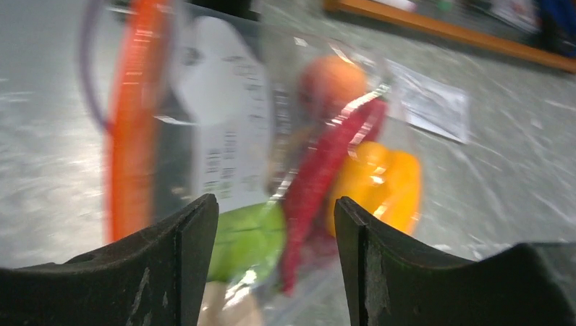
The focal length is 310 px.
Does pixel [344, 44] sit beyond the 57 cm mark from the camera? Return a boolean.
false
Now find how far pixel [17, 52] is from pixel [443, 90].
Roughly 46.6 cm in a straight line.
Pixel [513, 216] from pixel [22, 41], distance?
Around 55.5 cm, point to point.
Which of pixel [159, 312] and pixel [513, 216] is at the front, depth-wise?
I'd say pixel [159, 312].
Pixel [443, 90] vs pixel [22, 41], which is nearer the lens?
The closer one is pixel [22, 41].
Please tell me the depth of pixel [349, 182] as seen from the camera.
Its depth is about 23.9 cm.
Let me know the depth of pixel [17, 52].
About 25.2 cm.
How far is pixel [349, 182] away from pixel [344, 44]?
Straight line: 22.2 cm.
